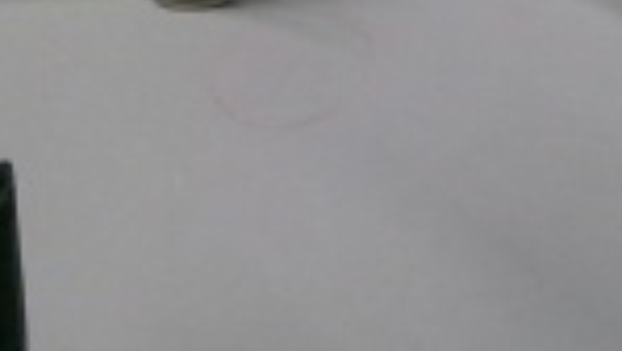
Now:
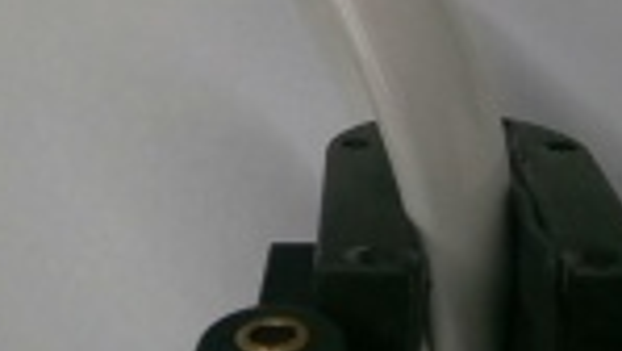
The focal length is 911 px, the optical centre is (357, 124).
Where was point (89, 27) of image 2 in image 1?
[430, 349]
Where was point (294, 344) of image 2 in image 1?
on the gripper
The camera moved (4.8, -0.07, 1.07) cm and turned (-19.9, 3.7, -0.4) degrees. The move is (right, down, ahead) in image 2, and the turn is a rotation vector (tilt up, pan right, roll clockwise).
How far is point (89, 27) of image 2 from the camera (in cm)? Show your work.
Match in image 1: (430, 349)
Lens distortion: small
Corrected for the turn = (430, 349) rotated by (19.9, -3.7, 0.4) degrees = (369, 28)
Parallax in x = 369 − 89 = 280 px
Pixels from centre = 369 − 357 = 12 px
Depth = (focal length × move right − pixels from centre × move ahead) ÷ parallax = (911 × 4.8 − 12 × 1.07) ÷ 280 = (4372.8 − 12.84) ÷ 280 = 4359.96 ÷ 280 = 15.6 cm
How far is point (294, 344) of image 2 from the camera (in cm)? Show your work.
Match in image 1: it moves with the camera, so can't triangulate
Depth ≈ 6.9 cm
